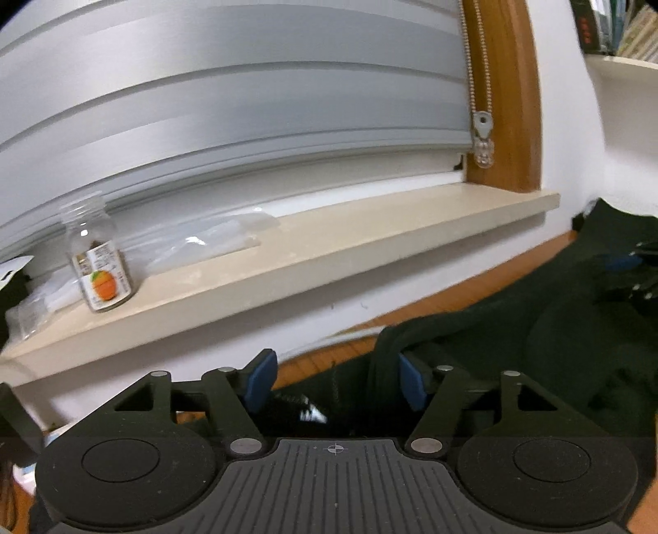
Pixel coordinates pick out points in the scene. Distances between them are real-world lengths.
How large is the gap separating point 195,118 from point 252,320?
19.4 cm

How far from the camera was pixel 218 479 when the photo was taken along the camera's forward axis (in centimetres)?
4.6

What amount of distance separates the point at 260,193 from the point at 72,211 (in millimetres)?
192

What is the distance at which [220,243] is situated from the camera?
0.825 ft

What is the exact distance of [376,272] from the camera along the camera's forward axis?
32.4 cm

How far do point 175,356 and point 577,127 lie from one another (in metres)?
0.84

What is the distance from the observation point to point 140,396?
0.08 metres

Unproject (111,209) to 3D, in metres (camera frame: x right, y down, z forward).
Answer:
(-0.203, -0.062, 0.223)

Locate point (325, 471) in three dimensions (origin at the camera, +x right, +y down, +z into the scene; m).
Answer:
(-0.002, 0.036, 0.050)

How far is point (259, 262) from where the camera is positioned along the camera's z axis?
0.765ft

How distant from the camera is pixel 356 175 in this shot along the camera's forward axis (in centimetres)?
36.5

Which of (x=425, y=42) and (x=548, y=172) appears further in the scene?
(x=548, y=172)

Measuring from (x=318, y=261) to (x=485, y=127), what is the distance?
1.146ft

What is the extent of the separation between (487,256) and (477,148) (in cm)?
16.7

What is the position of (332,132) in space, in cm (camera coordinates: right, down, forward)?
(-0.3, -15.4, 30.5)

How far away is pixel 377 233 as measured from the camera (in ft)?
0.89

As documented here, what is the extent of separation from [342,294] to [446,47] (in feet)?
1.22

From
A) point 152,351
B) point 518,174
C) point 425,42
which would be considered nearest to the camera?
point 152,351

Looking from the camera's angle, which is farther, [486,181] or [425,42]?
[486,181]

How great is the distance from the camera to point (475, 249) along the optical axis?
39.5 cm

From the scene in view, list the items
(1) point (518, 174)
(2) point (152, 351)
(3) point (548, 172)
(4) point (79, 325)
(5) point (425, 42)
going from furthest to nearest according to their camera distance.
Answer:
(3) point (548, 172) → (1) point (518, 174) → (5) point (425, 42) → (2) point (152, 351) → (4) point (79, 325)

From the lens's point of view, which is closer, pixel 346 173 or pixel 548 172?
pixel 346 173

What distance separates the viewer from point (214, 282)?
20.9cm
